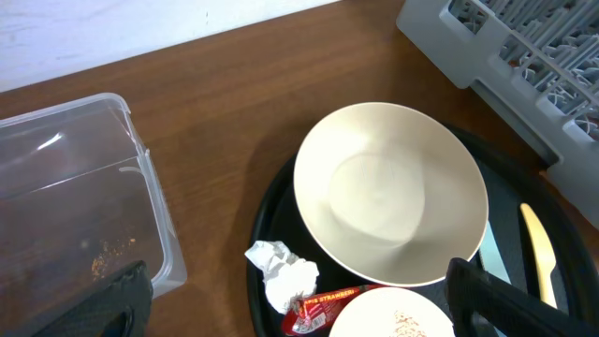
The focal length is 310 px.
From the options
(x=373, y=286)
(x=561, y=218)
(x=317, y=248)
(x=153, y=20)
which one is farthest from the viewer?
(x=153, y=20)

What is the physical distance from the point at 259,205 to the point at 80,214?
19.2 cm

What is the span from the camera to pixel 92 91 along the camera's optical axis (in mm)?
399

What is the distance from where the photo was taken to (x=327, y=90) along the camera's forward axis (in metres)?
0.428

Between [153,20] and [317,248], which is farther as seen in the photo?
[153,20]

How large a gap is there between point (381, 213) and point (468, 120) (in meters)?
0.205

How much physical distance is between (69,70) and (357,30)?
0.422 metres

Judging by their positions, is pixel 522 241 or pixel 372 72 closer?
pixel 522 241

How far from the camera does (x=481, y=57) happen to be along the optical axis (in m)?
0.412

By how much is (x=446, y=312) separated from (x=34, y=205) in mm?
446

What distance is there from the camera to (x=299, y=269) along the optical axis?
0.279 metres

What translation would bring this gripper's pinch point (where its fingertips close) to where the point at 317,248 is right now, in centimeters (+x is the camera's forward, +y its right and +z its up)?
(22.9, 1.8, -5.1)

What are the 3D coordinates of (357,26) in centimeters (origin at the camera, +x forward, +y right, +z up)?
(49.2, 9.0, 23.2)

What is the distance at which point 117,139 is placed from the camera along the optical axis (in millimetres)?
324

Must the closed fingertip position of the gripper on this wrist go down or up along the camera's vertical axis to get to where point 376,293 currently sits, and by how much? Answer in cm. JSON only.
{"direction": "down", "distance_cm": 7.5}

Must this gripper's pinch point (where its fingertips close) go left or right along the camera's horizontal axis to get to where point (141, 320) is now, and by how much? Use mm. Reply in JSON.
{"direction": "left", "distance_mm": 46}

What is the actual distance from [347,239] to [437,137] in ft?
0.521

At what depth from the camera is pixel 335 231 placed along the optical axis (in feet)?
1.080

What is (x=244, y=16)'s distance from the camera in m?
0.460

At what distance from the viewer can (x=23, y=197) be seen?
32.5cm

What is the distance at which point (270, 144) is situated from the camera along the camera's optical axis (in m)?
0.380

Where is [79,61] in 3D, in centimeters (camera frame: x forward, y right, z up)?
(40.1, -29.7, 14.4)

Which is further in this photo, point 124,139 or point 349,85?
point 349,85

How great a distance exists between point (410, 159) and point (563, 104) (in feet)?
0.638

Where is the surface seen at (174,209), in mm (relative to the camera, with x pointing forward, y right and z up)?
(336, -141, -44)

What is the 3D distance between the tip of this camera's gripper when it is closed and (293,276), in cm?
19.1

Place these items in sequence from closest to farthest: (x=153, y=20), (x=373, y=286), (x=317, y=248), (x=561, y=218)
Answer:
(x=373, y=286), (x=317, y=248), (x=561, y=218), (x=153, y=20)
